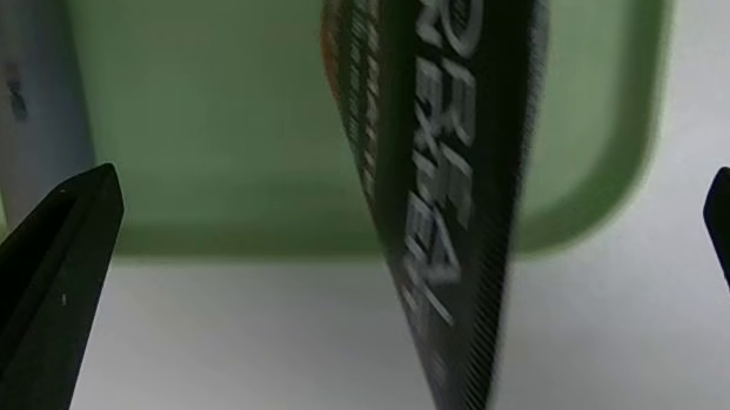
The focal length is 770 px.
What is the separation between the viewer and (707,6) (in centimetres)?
19.6

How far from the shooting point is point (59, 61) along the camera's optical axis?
18.5 cm

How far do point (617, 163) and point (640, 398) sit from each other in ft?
0.244

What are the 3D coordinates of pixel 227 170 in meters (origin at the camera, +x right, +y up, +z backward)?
(-0.037, 0.009, -0.207)

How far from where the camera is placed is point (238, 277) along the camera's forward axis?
0.219 metres

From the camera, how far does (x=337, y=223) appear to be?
0.694ft

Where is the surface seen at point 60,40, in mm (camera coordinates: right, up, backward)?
(-74, 40, -186)

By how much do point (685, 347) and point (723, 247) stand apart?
0.378 feet

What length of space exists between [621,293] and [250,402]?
0.374 ft

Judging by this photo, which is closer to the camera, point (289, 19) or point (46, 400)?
point (46, 400)

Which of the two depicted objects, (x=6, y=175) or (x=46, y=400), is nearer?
(x=46, y=400)

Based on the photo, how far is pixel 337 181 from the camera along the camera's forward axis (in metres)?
0.208

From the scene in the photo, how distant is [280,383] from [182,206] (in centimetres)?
6.2

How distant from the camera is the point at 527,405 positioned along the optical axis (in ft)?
0.756

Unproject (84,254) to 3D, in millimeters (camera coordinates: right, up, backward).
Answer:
(-40, -7, -108)

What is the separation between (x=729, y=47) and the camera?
0.199 metres

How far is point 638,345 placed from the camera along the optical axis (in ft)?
0.736

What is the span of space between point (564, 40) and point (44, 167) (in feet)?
0.443

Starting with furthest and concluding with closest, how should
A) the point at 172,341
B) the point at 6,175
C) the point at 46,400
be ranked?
the point at 172,341 → the point at 6,175 → the point at 46,400

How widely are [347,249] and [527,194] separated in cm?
5.1

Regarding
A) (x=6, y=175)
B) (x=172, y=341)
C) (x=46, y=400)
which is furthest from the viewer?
(x=172, y=341)

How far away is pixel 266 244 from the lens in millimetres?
213

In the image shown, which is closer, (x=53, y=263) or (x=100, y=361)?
(x=53, y=263)
